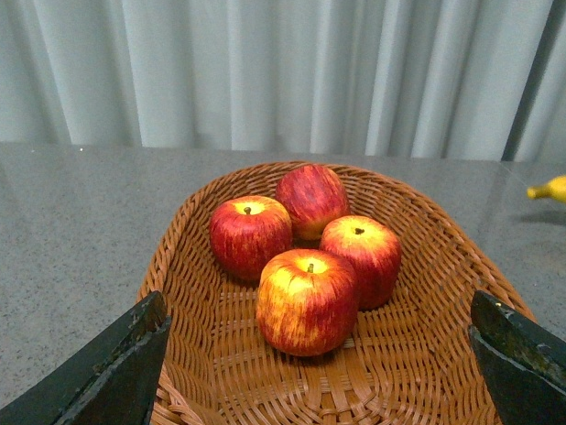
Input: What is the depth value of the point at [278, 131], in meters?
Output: 0.678
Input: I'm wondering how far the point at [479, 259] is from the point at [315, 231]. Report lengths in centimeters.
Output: 13.7
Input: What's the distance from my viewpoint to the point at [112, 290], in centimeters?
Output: 32.6
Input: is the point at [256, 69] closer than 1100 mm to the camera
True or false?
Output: True.
